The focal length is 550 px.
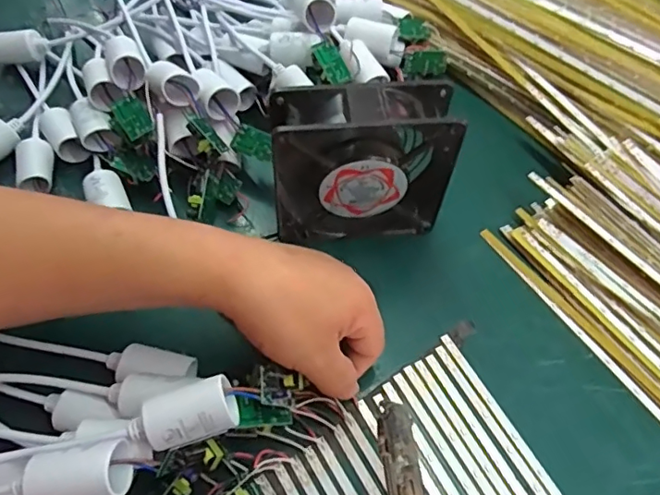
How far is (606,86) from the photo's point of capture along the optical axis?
464 mm

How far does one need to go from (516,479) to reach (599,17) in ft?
1.40

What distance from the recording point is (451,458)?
333 millimetres

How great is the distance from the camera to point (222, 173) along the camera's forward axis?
428mm

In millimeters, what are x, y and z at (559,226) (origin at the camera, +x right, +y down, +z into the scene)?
(178, -16, 423)

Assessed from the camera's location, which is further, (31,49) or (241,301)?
(31,49)

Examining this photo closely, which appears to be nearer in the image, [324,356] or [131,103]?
[324,356]

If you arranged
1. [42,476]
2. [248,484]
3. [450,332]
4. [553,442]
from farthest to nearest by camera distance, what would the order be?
[450,332], [553,442], [248,484], [42,476]

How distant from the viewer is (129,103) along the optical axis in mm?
413

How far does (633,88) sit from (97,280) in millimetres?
439

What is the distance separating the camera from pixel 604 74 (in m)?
0.47

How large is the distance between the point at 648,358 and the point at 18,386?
15.97 inches

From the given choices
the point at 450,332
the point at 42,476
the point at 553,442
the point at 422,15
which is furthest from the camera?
the point at 422,15

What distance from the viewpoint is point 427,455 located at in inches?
13.12

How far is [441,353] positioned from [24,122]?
388mm

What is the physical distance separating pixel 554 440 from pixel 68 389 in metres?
0.30

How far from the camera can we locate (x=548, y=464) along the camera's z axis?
0.34 metres

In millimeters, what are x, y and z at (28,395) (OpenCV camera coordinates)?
(-182, 89, 329)

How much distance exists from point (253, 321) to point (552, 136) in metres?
0.32

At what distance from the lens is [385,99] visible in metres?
0.34

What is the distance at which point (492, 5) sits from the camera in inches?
20.37

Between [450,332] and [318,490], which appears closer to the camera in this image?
[318,490]

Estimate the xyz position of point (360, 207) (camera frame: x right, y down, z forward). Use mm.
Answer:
(22, -29, 388)
